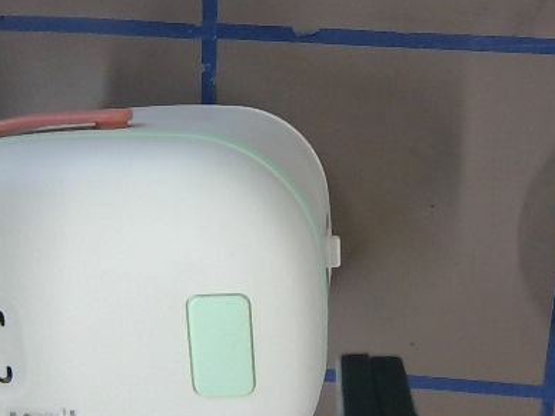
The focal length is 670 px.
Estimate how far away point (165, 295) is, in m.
0.269
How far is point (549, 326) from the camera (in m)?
0.459
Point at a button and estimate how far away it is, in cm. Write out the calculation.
Position in the image: (220, 339)
Edges: (190, 348), (251, 343)
Apparent span = sqrt((251 - 190)^2 + (348 - 343)^2) = 61 px
True span: about 2.5 cm
Distance from the camera = focal length * true span / apparent span = 670 * 2.5 / 61 = 27.5 cm
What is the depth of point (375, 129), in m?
0.440
